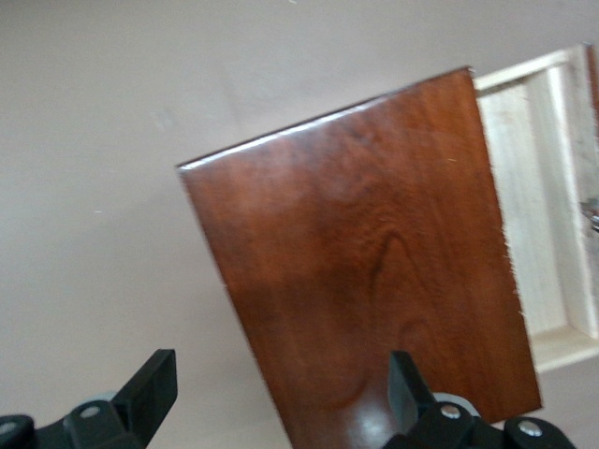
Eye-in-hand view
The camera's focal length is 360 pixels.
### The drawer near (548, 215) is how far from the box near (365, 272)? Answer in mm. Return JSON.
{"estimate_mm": 246}

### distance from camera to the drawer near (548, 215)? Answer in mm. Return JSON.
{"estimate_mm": 410}

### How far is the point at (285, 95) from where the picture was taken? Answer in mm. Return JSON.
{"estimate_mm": 490}

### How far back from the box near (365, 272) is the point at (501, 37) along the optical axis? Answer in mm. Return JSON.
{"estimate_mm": 153}

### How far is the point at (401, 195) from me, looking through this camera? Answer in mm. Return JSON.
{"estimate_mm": 311}

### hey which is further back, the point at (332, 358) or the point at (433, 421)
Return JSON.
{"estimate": "point at (332, 358)"}

